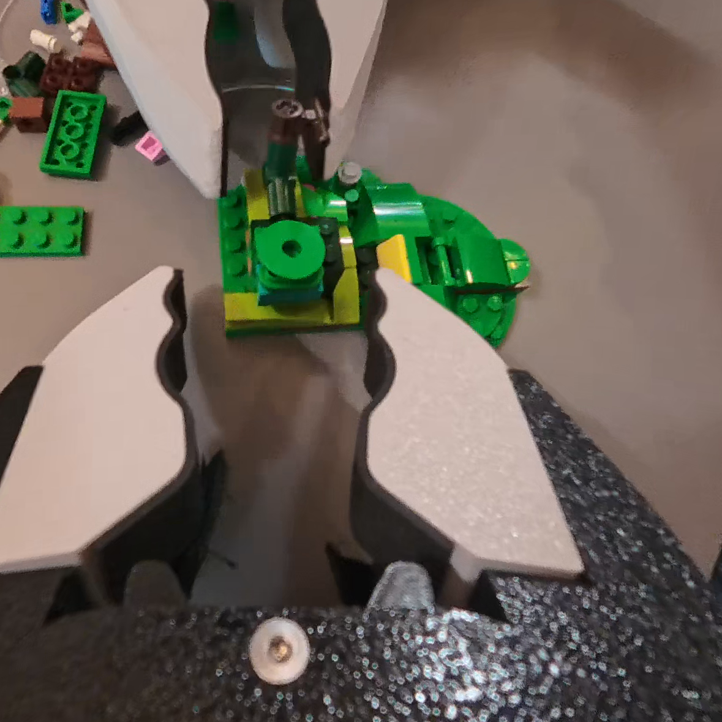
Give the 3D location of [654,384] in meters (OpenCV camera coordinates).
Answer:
(0.091, 0.006, 0.182)

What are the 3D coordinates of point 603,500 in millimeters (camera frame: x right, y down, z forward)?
(32, 19, 79)

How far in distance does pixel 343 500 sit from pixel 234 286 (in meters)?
0.068

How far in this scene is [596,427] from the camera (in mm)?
172

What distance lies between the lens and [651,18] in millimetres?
233

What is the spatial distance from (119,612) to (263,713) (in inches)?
0.71

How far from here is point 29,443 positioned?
0.070 metres

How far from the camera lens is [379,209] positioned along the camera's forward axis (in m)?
0.150

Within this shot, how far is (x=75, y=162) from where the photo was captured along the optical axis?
0.141 metres

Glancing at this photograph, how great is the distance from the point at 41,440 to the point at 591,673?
7.6 cm

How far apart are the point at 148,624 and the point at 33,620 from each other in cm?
1.5

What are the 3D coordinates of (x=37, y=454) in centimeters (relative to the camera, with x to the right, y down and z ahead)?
(-4.9, 1.4, 6.9)

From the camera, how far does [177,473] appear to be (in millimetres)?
70

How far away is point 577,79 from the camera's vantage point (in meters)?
0.211

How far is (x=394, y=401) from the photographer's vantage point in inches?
3.48

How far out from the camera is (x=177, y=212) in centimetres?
15.0

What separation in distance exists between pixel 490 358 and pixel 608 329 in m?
0.099
